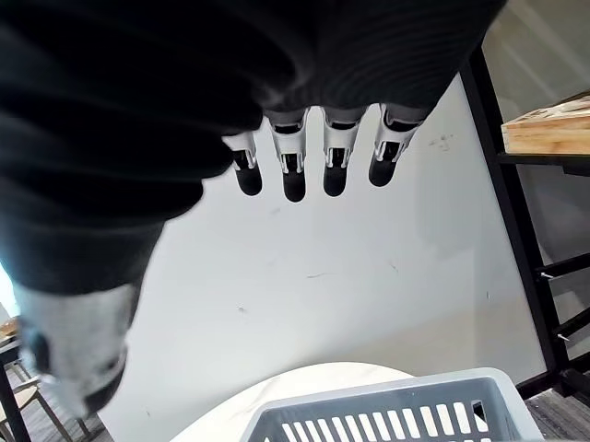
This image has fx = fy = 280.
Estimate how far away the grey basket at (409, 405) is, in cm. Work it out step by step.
Physical span ≈ 23.4 cm
Edge pixels: (263, 405), (525, 405)
Apparent span = 525 − 263 = 262 px
Depth = focal length × physical span / apparent span = 280 × 23.4 / 262 = 25.0 cm
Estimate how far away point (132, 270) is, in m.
0.089
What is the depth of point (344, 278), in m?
0.654
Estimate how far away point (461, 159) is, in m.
0.612
